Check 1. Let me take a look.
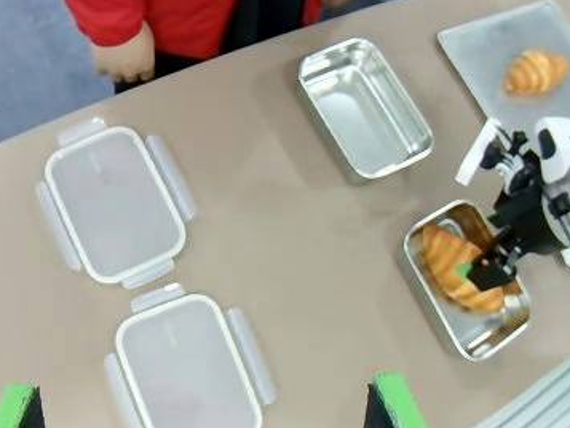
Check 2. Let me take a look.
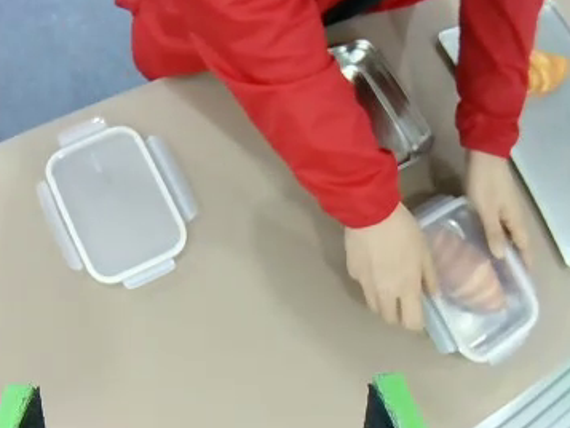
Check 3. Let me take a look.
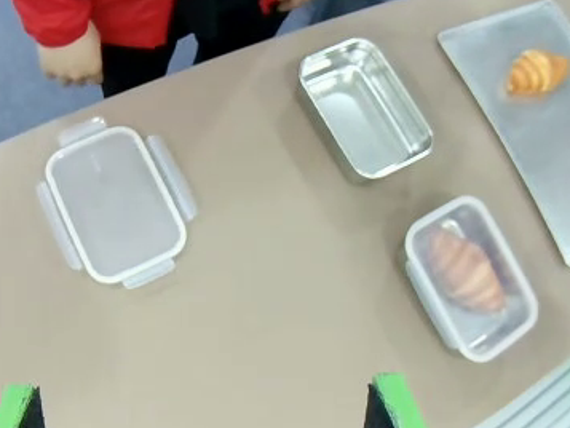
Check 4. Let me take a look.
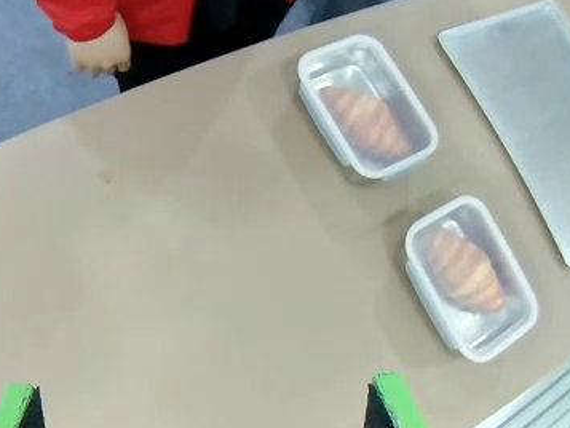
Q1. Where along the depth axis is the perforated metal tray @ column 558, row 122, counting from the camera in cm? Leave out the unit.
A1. 88

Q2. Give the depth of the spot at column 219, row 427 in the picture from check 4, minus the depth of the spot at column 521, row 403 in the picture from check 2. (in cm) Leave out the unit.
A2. -23

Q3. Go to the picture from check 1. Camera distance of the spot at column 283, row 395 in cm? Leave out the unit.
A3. 67

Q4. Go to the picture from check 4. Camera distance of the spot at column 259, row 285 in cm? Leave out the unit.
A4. 70

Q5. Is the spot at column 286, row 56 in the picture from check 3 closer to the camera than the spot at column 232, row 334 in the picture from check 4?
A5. no

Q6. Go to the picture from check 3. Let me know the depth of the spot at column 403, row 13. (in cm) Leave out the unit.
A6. 87

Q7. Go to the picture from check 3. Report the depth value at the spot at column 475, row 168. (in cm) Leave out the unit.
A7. 81

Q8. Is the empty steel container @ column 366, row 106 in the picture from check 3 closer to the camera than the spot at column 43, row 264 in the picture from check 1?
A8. no

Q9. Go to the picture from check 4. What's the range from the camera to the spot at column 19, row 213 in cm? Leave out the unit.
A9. 66

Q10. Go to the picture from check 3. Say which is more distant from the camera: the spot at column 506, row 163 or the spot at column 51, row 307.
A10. spot at column 506, row 163

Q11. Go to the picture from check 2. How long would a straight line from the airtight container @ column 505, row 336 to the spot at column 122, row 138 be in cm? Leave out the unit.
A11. 55

